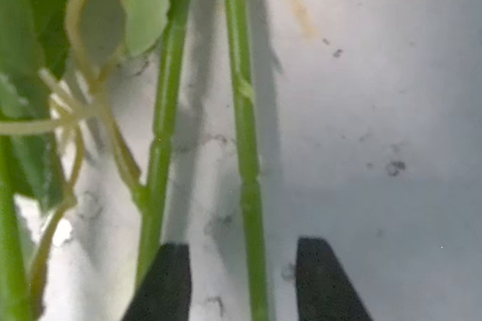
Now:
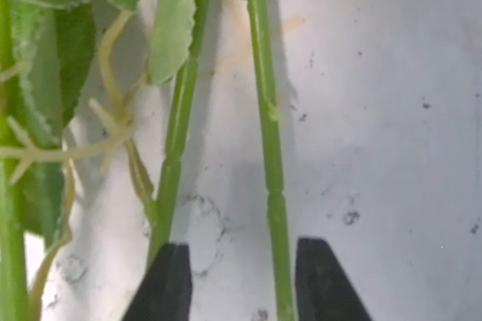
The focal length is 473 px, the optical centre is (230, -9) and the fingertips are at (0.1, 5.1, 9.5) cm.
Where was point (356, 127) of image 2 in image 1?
[401, 66]
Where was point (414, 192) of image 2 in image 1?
[472, 143]
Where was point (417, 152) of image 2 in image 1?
[476, 97]
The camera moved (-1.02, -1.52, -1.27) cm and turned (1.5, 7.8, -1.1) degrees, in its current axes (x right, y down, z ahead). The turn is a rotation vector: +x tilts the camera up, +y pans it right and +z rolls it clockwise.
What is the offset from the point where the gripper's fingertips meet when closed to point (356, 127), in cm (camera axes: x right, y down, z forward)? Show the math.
Match in image 1: (401, 66)
Lens distortion: small, but non-square pixels can throw off triangulation
Estimated depth ≈ 13.6 cm
Right of the camera ≈ 3.6 cm
Down from the camera ≈ 3.7 cm
Offset = (right, down, depth) − fingertips = (3.6, 3.7, 13.6) − (0.1, 5.1, 9.5) = (3.5, -1.4, 4.1) cm
Between the fingers? no
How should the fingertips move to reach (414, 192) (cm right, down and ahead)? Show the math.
Match in image 1: (472, 143)
Lens distortion: small, but non-square pixels can throw off triangulation
Estimated depth ≈ 14.1 cm
Right of the camera ≈ 5.5 cm
Down from the camera ≈ 5.6 cm
Offset = (right, down, depth) − fingertips = (5.5, 5.6, 14.1) − (0.1, 5.1, 9.5) = (5.4, 0.5, 4.6) cm
Between the fingers? no
